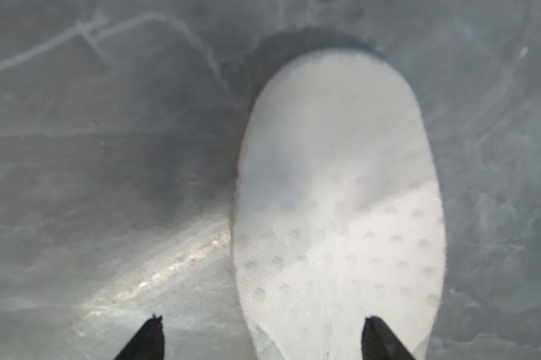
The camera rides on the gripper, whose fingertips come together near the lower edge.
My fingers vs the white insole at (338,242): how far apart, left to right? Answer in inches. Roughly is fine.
Right: 1 inch.
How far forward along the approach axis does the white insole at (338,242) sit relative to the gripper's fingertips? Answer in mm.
33 millimetres.
